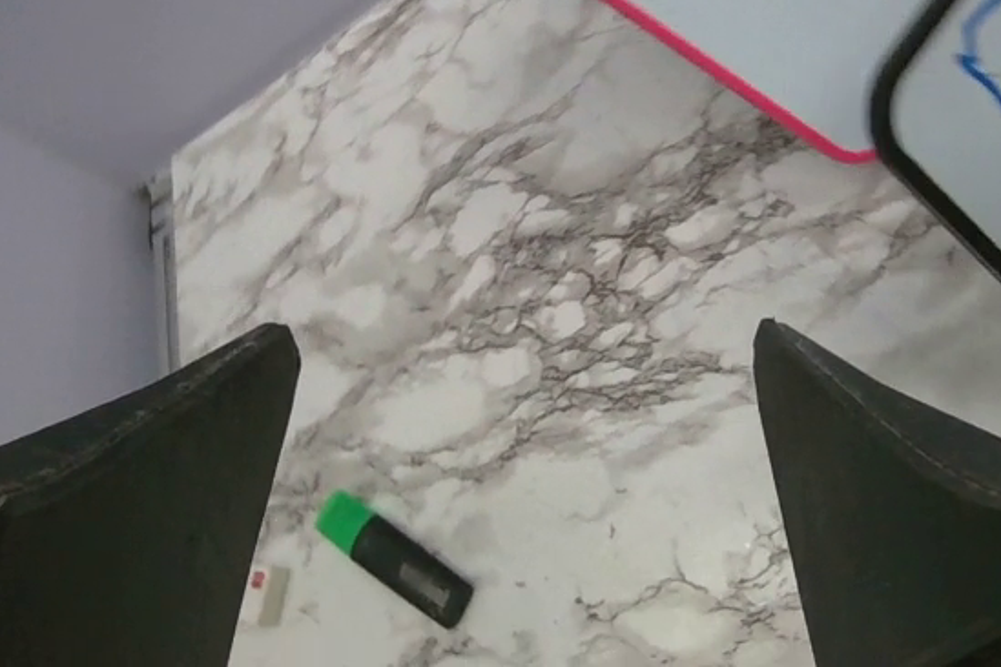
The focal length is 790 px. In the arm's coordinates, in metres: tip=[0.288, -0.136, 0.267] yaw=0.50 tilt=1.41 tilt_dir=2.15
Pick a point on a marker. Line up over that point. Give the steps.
Marker: at (391, 556)
Where the gripper would land: (787, 534)
Error right in the picture ≈ -0.204 m
Error up in the picture ≈ 0.003 m
Picture right, in the arm's axes = (cos(yaw), sin(yaw)) = (cos(0.50), sin(0.50)) = (0.878, 0.479)
Picture up, in the arm's axes = (-sin(yaw), cos(yaw)) = (-0.479, 0.878)
Move = error right * picture right + error up * picture up = -0.204 * (0.878, 0.479) + 0.003 * (-0.479, 0.878) = (-0.181, -0.095) m
Target = tip + move = (0.288, -0.136) + (-0.181, -0.095) = (0.107, -0.231) m
Length of the move = sqrt((-0.181)^2 + (-0.095)^2) = 0.204 m
Lined up before the move (within 0.02 m)? 0.204 >= 0.02, so no
